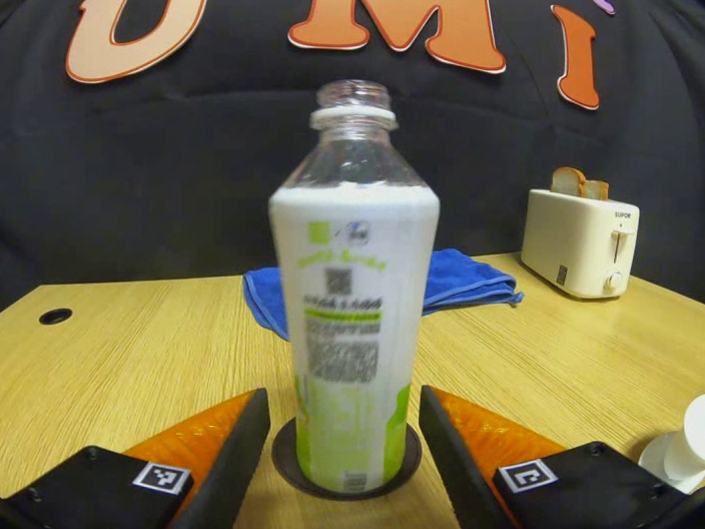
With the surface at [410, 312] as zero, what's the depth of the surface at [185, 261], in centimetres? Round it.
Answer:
38
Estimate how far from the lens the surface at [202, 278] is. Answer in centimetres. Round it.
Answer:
50
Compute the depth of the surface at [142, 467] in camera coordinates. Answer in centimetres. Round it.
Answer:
6
